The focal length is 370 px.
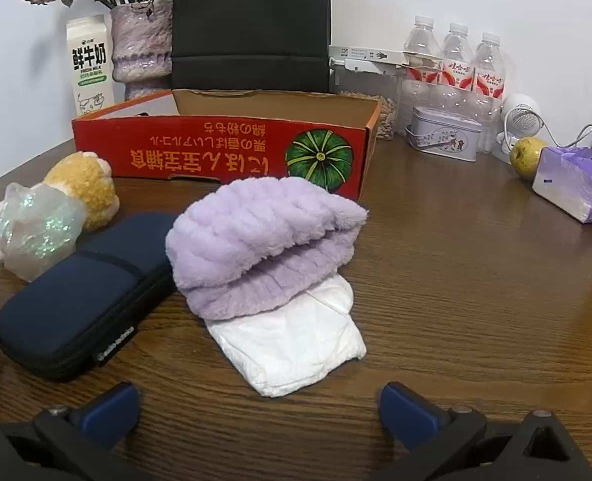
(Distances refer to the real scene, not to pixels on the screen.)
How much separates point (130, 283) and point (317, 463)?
4.82 inches

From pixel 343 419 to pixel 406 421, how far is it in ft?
0.144

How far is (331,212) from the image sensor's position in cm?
18.2

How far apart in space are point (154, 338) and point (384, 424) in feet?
0.386

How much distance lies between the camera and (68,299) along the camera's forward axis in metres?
0.153

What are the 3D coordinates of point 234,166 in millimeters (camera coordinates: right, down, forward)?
(-56, -70, 340)

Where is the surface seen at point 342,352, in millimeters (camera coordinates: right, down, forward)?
(21, 49, 159)

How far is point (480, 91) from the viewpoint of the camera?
21.55 inches

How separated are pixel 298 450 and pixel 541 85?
29.26 inches

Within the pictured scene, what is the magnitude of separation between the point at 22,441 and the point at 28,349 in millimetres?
83

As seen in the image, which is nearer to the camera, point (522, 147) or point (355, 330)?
point (355, 330)

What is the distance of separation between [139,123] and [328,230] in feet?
0.836

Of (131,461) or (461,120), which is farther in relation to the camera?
(461,120)

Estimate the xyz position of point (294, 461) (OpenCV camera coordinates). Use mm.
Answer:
(1, 83, 123)

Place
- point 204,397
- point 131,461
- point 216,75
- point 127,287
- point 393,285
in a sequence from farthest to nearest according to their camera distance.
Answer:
1. point 216,75
2. point 393,285
3. point 127,287
4. point 204,397
5. point 131,461

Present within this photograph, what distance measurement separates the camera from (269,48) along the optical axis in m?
0.520

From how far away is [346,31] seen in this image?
58.9 centimetres

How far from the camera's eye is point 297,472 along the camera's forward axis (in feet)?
0.389

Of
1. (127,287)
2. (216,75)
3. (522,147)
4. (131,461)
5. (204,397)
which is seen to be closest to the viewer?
(131,461)

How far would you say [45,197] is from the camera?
0.191m

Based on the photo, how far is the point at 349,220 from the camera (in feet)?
0.617

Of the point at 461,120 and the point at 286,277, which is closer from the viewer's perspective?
the point at 286,277

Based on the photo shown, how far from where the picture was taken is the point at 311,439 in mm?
132
